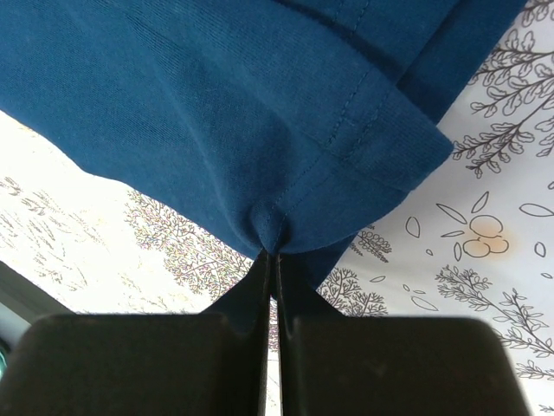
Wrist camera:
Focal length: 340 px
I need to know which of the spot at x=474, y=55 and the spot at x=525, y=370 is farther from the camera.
The spot at x=525, y=370.
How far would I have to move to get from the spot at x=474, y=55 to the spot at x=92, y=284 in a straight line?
I'd say 29.8 centimeters.
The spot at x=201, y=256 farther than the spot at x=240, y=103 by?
7.2 centimeters more distance.
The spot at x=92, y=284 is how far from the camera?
I'd estimate 27.9 centimeters.
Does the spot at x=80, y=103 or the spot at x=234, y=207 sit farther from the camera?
The more distant is the spot at x=80, y=103.
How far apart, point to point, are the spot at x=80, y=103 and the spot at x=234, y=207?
approx 9.2 centimeters
